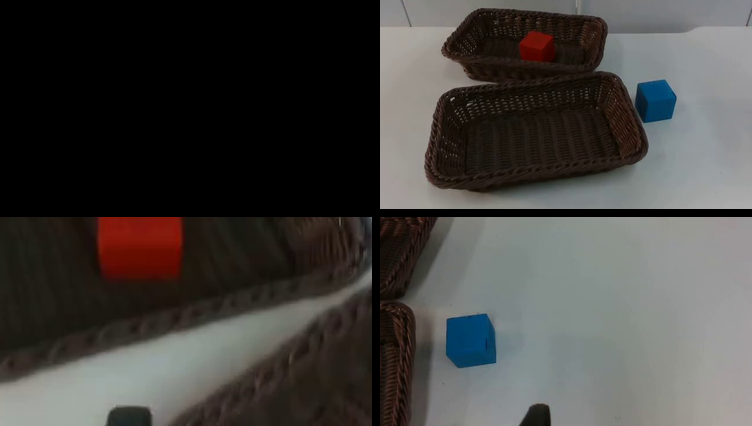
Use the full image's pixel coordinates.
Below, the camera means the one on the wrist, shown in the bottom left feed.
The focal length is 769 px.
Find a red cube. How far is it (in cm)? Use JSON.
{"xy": [140, 223], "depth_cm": 45.2}
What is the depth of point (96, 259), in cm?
50.3
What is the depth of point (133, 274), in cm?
48.5
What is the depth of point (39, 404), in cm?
47.4
